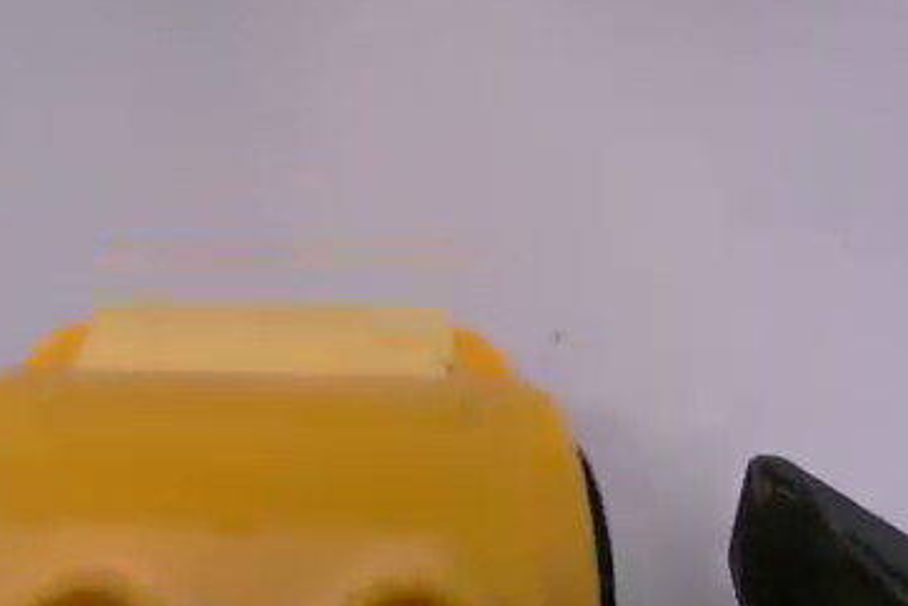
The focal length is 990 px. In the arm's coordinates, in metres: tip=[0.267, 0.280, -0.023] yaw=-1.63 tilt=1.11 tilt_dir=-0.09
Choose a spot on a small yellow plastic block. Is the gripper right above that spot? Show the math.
Small yellow plastic block: at (223, 529)
Going straight down, the gripper lands at: (343, 519)
Gap right in the image ≈ -0.009 m
Gap up in the image ≈ -0.011 m
Image right, in the arm's axes = (cos(yaw), sin(yaw)) = (cos(-1.63), sin(-1.63)) = (-0.059, -0.998)
Image up, in the arm's axes = (-sin(yaw), cos(yaw)) = (0.998, -0.059)
Move = gap right × image right + gap up × image up = -0.009 × (-0.059, -0.998) + (-0.011) × (0.998, -0.059) = (-0.010, 0.010) m
Target = tip + move = (0.267, 0.280) + (-0.010, 0.010) = (0.257, 0.290) m
Distance to move = √((-0.010)² + 0.010²) = 0.014 m
Lined up (within 0.02 m)? 0.014 < 0.02, so yes
